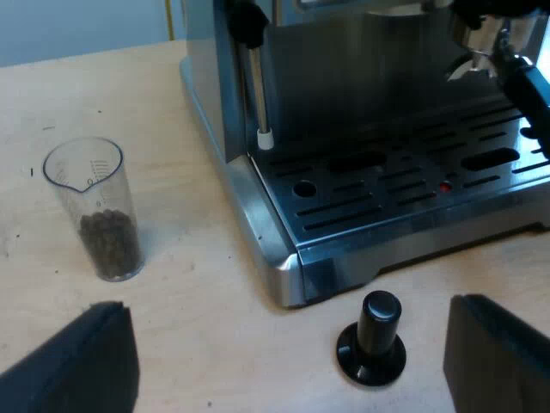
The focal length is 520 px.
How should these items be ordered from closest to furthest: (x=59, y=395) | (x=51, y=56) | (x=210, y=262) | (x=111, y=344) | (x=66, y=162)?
1. (x=59, y=395)
2. (x=111, y=344)
3. (x=66, y=162)
4. (x=210, y=262)
5. (x=51, y=56)

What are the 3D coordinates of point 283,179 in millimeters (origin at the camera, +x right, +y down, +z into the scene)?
(1, -33, 428)

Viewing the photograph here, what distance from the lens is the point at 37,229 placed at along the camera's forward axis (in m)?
0.46

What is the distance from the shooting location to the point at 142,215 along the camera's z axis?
1.556 ft

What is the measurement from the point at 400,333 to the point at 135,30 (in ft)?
2.86

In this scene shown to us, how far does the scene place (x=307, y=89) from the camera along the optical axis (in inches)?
16.74

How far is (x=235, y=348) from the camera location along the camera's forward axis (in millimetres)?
387

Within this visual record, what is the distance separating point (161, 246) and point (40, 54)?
741 mm

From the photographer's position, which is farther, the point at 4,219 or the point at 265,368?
the point at 4,219

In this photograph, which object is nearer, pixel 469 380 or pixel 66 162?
pixel 469 380

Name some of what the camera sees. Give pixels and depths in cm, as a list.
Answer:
- espresso machine (387, 172): 43.6 cm

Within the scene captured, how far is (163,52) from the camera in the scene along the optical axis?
2.161ft

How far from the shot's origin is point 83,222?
369 millimetres

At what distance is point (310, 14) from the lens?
255mm

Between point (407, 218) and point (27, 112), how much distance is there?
0.43 meters

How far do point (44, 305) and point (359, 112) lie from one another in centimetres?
30.6

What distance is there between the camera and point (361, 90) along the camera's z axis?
448 mm

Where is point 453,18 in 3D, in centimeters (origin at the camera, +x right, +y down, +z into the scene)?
(12.4, -14.6, 38.1)
